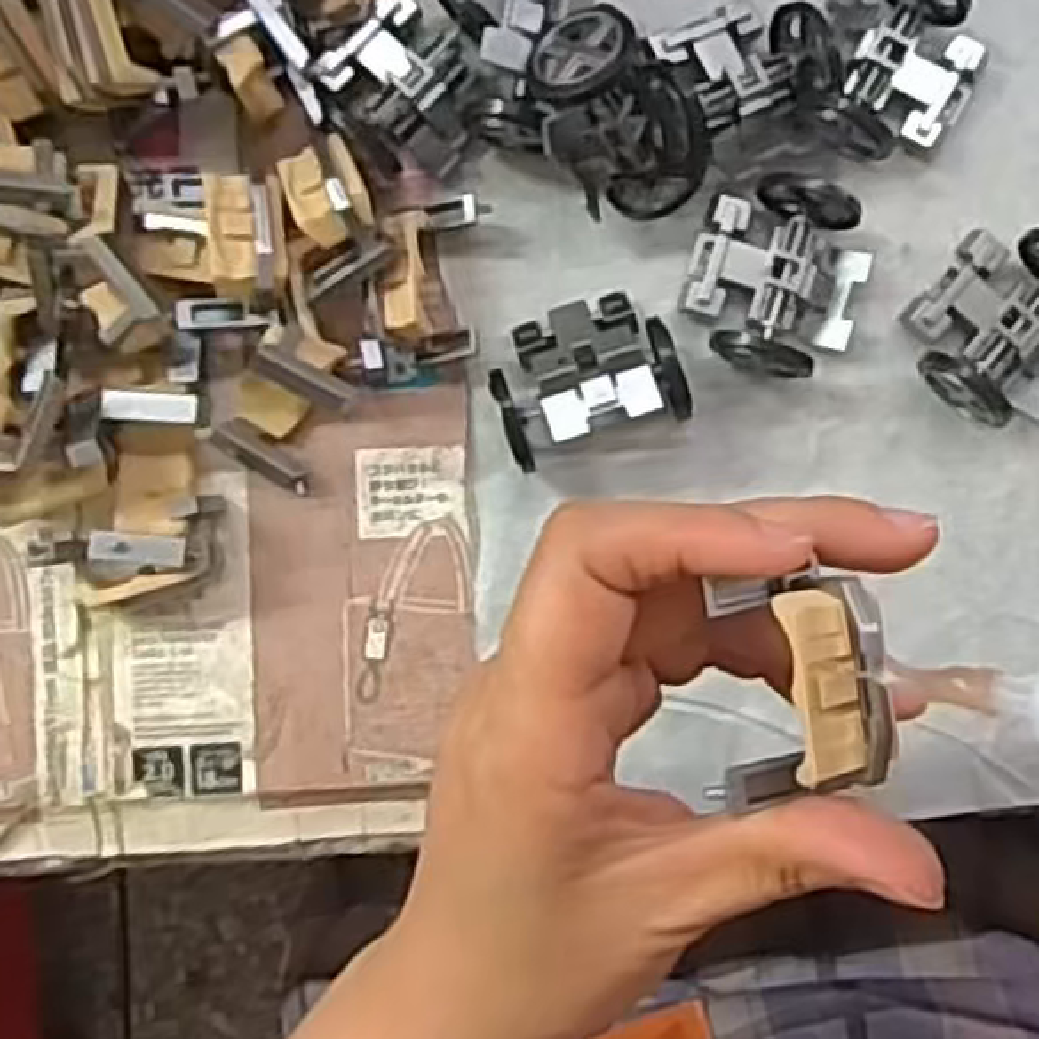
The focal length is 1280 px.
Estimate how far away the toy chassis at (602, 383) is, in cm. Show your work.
Opposite edges: (494, 405), (676, 347)
True size: about 4.9 cm
Size in pixels = sqrt((676 - 494)^2 + (405 - 347)^2) = 191 px
Distance = focal length * true size / size in pixels = 1280 * 4.9 / 191 = 32.8 cm
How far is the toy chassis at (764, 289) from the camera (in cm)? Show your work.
Opposite edges: (780, 172), (780, 379)
True size: about 5.4 cm
Size in pixels = 379 - 172 = 207 px
Distance = focal length * true size / size in pixels = 1280 * 5.4 / 207 = 33.4 cm
